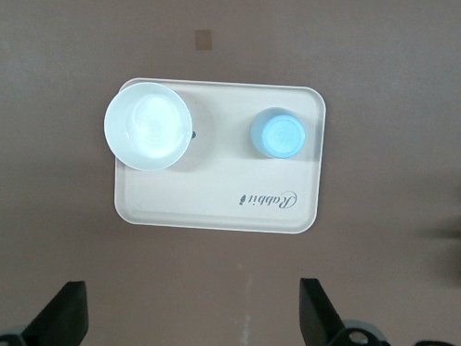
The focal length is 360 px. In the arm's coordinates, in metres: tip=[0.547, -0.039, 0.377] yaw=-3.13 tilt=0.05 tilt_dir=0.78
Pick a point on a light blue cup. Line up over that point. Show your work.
Light blue cup: pixel (277, 131)
Where the gripper would land: (219, 160)
Gap right in the picture ≈ 0.075 m
Gap up in the picture ≈ 0.048 m
Picture right, in the arm's axes = (cos(yaw), sin(yaw)) = (cos(-3.13), sin(-3.13)) = (-1.000, -0.012)
Picture up, in the arm's axes = (-sin(yaw), cos(yaw)) = (0.012, -1.000)
Move = gap right × picture right + gap up × picture up = 0.075 × (-1.000, -0.012) + 0.048 × (0.012, -1.000) = (-0.074, -0.049) m
Target = tip + move = (0.547, -0.039) + (-0.074, -0.049) = (0.473, -0.088) m
Length of the move = √((-0.074)² + (-0.049)²) = 0.089 m
Already lined up (within 0.02 m)? 0.089 ≥ 0.02, so no
